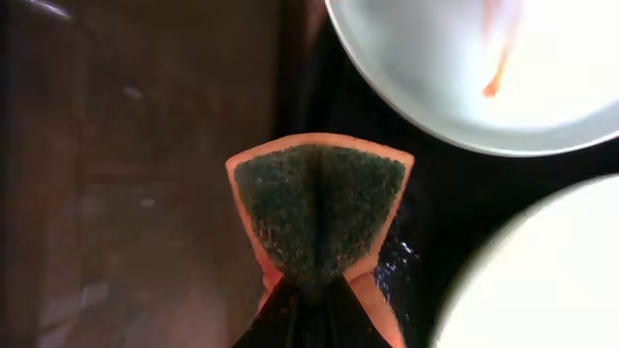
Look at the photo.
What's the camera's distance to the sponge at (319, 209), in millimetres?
78 mm
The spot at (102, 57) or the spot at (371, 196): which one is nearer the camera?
the spot at (371, 196)
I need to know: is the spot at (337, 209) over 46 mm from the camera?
yes
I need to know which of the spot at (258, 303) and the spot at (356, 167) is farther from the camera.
the spot at (258, 303)
